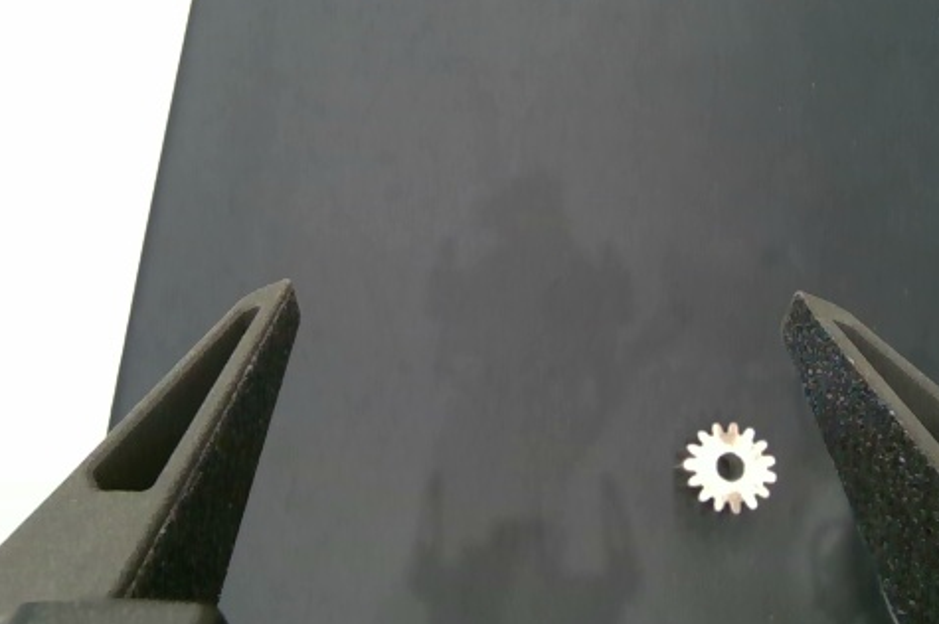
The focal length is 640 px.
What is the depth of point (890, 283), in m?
0.417
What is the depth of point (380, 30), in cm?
49.5
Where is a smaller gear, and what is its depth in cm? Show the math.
Pixel: (728, 465)
Edge pixels: (709, 433), (752, 509)
Span in pixels = √((752 − 709)² + (509 − 433)²) = 87 px
Physical span ≈ 5.0 cm
Depth = focal length × physical span ÷ span in pixels = 640 × 5.0 ÷ 87 = 36.8 cm
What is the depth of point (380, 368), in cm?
42.2
